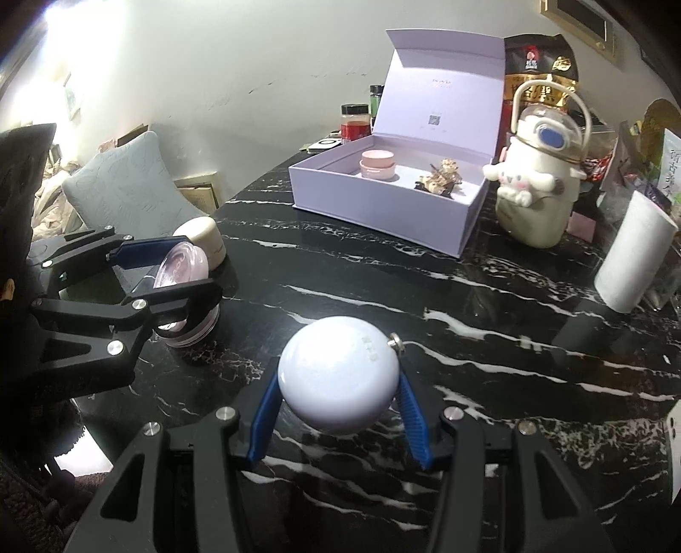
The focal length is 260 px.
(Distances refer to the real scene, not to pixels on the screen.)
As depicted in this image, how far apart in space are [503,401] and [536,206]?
20.0cm

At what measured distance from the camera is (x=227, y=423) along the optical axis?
70 millimetres

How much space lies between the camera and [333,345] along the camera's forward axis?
10.0cm

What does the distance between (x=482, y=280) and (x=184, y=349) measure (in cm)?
27.4

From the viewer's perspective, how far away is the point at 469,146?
334mm

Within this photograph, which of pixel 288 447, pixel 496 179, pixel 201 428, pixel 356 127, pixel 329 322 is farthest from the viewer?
pixel 356 127

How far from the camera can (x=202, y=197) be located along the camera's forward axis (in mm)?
917

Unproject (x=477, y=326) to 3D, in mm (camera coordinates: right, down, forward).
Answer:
(110, 25, 185)

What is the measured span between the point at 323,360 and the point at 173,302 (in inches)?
3.09

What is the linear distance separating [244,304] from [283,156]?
0.671 m

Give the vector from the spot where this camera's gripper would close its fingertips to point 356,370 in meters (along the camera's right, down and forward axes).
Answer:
(0.006, -0.009, -0.036)

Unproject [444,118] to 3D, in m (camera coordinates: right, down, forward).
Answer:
(0.179, -0.297, 0.342)

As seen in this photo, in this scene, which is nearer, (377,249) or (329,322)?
(329,322)

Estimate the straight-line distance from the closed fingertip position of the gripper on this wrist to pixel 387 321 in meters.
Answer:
0.079

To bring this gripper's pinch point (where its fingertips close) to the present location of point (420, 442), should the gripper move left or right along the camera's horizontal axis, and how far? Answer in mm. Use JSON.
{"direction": "right", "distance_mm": 25}

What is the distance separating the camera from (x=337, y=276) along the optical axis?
0.776 feet

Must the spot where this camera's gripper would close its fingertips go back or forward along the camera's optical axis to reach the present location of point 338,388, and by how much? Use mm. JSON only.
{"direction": "back", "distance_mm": 40}

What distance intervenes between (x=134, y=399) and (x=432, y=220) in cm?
31.5

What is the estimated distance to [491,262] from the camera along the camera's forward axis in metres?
0.235

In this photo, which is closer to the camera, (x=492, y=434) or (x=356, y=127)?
(x=492, y=434)

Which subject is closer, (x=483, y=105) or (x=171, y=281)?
(x=171, y=281)

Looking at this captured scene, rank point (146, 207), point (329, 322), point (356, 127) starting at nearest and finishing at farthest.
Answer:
point (329, 322) → point (356, 127) → point (146, 207)

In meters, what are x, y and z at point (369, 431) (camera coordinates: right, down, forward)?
(0.019, 0.082, 0.140)

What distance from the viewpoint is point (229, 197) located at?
2.972 feet

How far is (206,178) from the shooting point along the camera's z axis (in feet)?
2.858

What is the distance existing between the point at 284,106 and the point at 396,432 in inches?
31.60

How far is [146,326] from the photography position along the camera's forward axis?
0.094 meters
